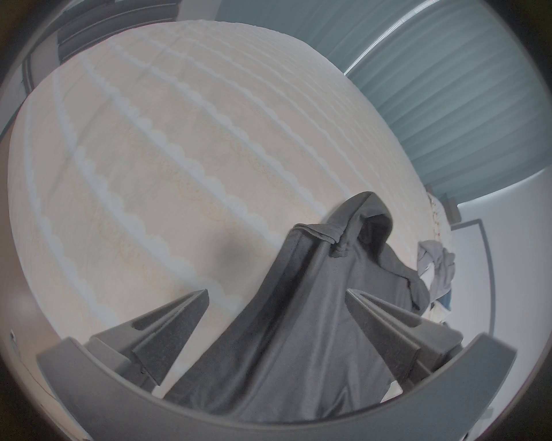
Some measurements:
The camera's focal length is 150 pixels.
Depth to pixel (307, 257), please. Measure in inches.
roughly 6.3 in
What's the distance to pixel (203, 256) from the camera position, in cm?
roughly 12.0 cm
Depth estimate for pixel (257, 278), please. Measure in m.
roughly 0.137 m
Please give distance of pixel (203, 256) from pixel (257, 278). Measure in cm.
roughly 5.4 cm
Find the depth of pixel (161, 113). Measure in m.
roughly 0.123 m
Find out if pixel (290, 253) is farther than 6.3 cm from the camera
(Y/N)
Y
